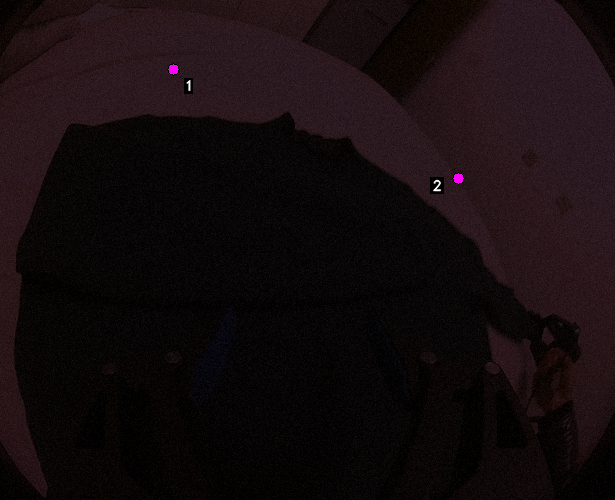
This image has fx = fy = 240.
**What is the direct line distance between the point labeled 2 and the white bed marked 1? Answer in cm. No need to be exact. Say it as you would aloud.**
one hundred sixty-nine centimetres

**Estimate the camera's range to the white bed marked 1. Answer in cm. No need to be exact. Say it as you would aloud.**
twenty-six centimetres

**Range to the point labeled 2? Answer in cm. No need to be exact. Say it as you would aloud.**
one hundred thirty-three centimetres

